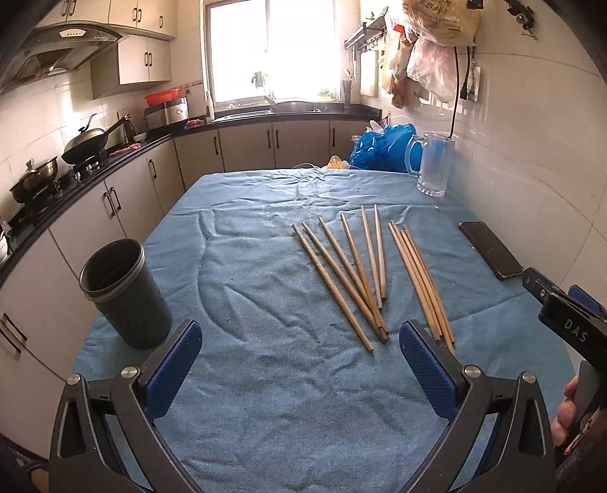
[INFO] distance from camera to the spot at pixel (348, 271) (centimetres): 30.7
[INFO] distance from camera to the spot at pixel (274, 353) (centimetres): 21.8
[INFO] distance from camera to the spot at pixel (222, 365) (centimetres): 20.4
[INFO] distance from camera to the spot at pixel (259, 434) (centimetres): 15.0
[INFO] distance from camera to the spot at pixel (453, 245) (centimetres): 35.1
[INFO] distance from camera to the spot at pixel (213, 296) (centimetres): 27.3
